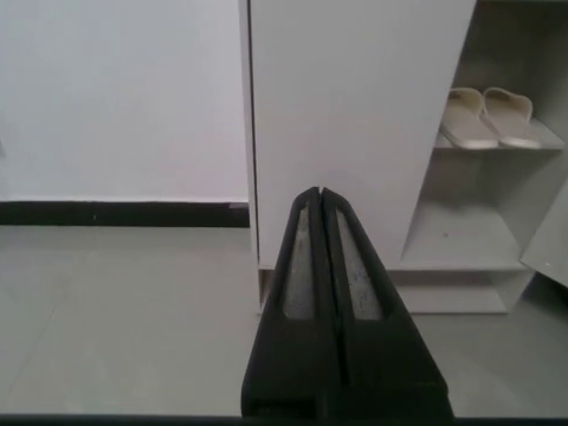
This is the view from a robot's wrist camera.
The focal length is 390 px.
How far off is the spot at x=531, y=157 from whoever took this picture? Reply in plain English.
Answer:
Measured from the camera, the spot at x=531, y=157 is 64.2cm away.
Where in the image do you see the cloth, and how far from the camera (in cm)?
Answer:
I'd need a view that shows the cloth, and this one doesn't.
